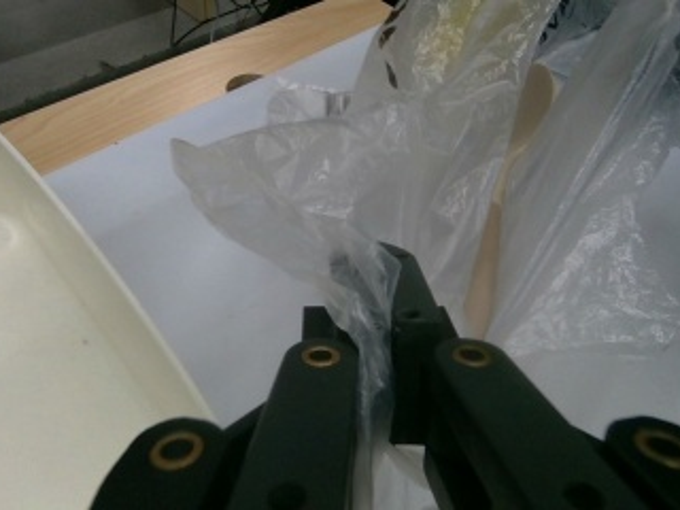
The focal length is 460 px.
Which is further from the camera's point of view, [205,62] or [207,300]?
[205,62]

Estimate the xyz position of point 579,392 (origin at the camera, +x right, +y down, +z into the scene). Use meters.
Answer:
(0.144, 0.083, 0.284)

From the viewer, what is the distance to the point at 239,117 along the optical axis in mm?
380

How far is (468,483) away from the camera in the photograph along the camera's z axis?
69mm

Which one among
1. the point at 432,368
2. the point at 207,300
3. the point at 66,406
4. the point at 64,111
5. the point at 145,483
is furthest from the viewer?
the point at 64,111

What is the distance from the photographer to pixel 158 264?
0.290m

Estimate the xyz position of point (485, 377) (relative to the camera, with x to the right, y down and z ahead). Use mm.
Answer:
(22, 18, 70)

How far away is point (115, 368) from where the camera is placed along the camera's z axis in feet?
0.805

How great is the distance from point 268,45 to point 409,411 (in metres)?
0.479

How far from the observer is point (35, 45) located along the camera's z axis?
52.75 inches

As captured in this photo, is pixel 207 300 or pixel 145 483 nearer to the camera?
pixel 145 483

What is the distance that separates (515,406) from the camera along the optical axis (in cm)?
6.3

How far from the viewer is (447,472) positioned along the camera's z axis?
7.4cm

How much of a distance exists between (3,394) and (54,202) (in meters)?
0.115

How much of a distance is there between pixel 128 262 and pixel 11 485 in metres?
0.132

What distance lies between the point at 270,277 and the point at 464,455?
235 millimetres

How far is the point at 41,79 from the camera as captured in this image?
1.261 m
